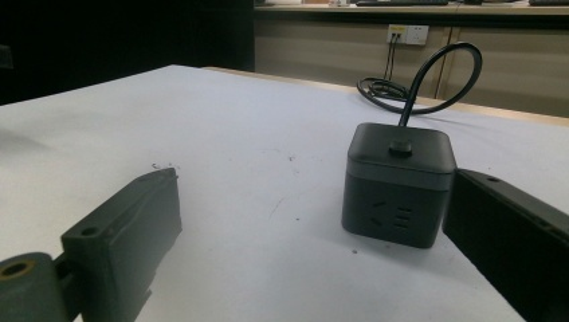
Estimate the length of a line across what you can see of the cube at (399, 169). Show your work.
Actual span: about 7.6 cm
Edges: (384, 239), (409, 127)
Span in pixels = sqrt((409 - 384)^2 + (239 - 127)^2) = 115 px
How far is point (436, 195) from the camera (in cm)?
16.0
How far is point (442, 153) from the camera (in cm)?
16.9
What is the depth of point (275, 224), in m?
0.20
